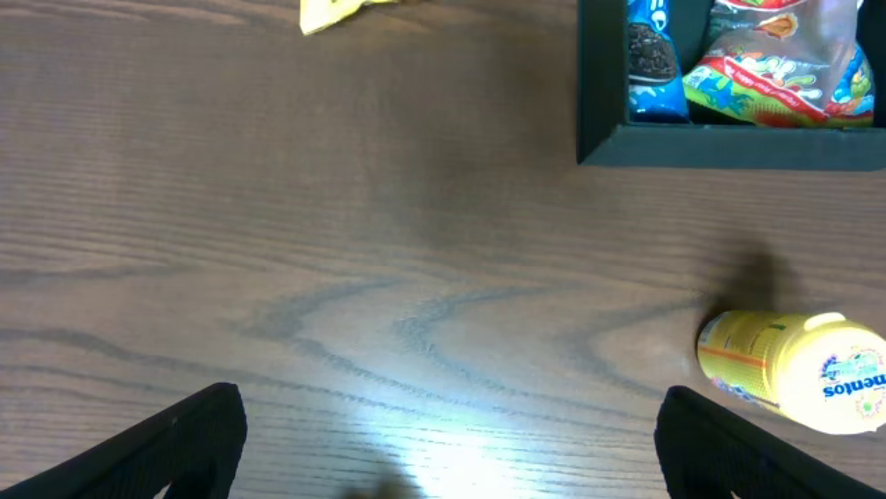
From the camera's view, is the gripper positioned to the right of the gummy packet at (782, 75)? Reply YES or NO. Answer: NO
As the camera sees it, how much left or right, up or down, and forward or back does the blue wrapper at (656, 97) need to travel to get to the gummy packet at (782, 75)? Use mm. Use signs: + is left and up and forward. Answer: -82, 18, 11
